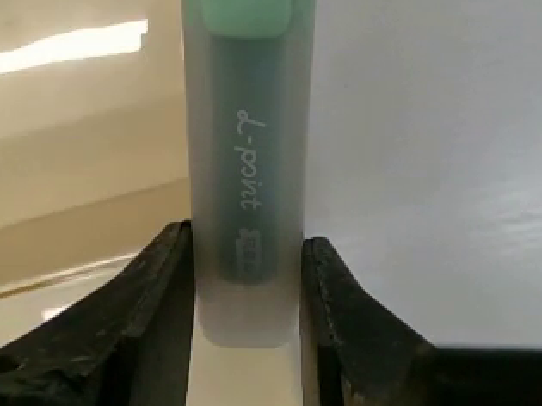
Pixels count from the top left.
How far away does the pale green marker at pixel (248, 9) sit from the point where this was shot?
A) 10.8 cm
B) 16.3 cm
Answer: A
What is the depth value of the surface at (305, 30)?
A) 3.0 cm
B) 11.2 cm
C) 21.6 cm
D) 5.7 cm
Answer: B
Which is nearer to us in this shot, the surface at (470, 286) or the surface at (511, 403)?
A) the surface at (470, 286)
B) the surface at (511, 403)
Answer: B
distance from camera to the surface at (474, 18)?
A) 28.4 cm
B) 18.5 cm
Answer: A
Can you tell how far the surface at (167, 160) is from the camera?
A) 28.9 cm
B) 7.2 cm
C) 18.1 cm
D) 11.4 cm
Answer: A
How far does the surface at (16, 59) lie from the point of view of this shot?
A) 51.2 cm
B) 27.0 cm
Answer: B
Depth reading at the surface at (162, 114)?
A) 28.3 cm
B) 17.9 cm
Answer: A
